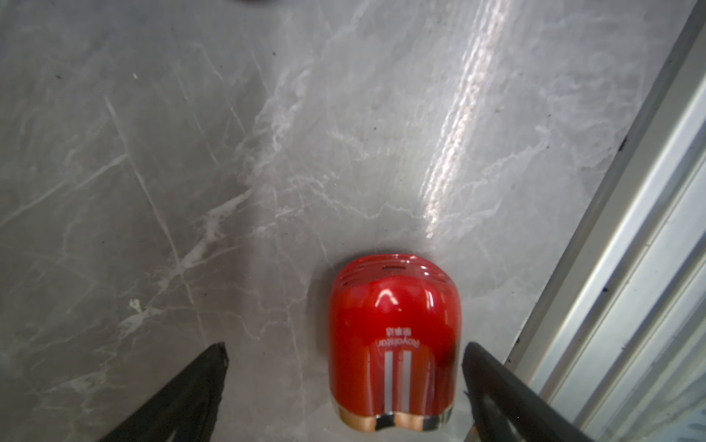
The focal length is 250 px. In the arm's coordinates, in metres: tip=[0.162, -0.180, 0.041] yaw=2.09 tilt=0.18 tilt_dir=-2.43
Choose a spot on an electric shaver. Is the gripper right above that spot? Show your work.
Electric shaver: at (393, 328)
Going straight down, the gripper lands at: (346, 355)
Offset right in the image ≈ 0.016 m
Offset up in the image ≈ 0.013 m
Image right, in the arm's axes = (cos(yaw), sin(yaw)) = (cos(2.09), sin(2.09)) = (-0.496, 0.868)
Image up, in the arm's axes = (-sin(yaw), cos(yaw)) = (-0.868, -0.496)
Move = offset right × image right + offset up × image up = 0.016 × (-0.496, 0.868) + 0.013 × (-0.868, -0.496) = (-0.019, 0.007) m
Target = tip + move = (0.162, -0.180) + (-0.019, 0.007) = (0.143, -0.173) m
Distance to move = √((-0.019)² + 0.007²) = 0.02025 m
Lined up (within 0.02 m)? 0.02025 ≥ 0.02, so no
